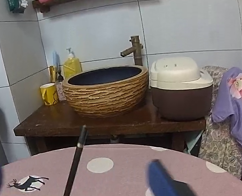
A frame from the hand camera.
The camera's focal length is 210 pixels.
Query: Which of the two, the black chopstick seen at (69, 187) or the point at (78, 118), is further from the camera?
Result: the point at (78, 118)
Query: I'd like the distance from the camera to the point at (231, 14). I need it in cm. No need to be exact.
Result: around 99 cm
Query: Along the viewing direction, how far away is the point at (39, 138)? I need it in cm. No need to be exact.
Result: around 84 cm
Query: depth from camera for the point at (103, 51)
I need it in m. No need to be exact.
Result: around 1.13 m
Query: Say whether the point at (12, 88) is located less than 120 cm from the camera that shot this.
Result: yep
